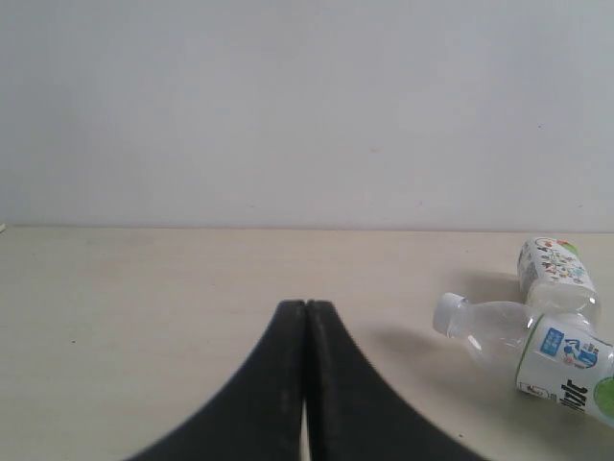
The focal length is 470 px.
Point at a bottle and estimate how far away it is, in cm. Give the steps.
Pixel: (547, 354)
Opposite edges: (516, 387), (545, 314)
Size in the image = √((545 - 516)² + (387 - 314)²) = 79 px
True size ≈ 6.2 cm
Depth = focal length × true size / size in the image = 470 × 6.2 / 79 = 36.9 cm
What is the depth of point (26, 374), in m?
0.419
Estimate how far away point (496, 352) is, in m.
0.404
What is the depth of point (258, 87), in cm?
60.6
